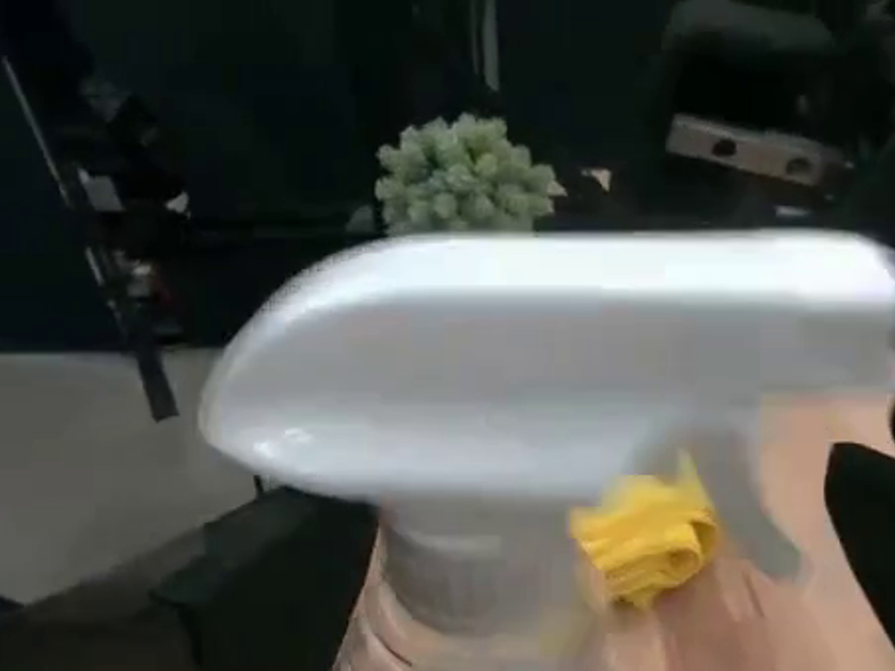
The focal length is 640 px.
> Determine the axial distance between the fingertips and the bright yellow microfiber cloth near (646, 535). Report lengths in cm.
19
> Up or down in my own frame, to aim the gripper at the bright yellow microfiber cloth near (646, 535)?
down
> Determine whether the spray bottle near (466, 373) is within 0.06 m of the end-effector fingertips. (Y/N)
Y
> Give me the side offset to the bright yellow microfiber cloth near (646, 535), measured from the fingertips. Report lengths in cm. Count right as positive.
+4
